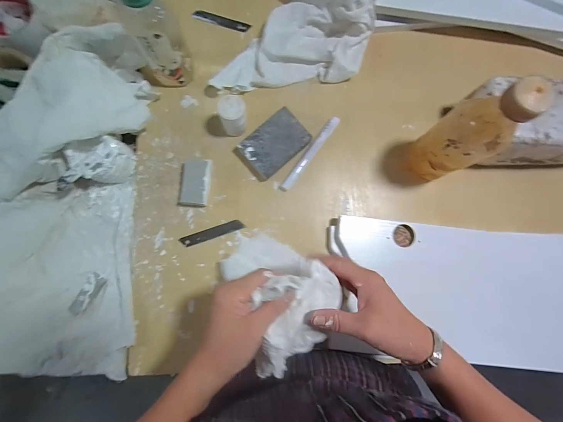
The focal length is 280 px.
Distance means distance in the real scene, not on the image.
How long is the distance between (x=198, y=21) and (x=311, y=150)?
0.289 meters

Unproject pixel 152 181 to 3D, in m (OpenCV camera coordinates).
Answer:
(-0.200, -0.046, 0.435)

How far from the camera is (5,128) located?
0.402m

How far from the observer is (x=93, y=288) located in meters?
0.415

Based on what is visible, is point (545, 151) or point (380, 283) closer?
point (380, 283)

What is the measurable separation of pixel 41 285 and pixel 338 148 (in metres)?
0.505

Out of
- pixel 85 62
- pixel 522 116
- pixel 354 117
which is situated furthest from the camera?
pixel 354 117

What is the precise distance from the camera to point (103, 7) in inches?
19.89

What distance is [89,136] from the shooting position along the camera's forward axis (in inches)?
14.40

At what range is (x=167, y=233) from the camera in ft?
1.405

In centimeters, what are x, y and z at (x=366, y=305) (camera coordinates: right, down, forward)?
(8.5, 9.5, 28.0)

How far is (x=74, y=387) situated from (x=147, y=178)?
1377 millimetres

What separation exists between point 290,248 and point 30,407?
1532 millimetres

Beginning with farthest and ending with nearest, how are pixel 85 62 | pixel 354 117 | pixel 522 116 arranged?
pixel 354 117, pixel 85 62, pixel 522 116

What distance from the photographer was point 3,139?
41.3 cm

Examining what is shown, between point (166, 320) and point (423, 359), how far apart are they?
1.115 ft

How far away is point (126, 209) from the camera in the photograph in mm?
432

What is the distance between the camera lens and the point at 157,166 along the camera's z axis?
0.438 metres

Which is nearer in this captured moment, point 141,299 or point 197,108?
point 141,299

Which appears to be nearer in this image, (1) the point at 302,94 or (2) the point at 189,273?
(2) the point at 189,273

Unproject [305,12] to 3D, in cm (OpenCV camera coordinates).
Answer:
(3.8, -31.2, 44.0)

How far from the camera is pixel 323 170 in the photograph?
459 mm

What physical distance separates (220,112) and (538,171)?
0.554 m
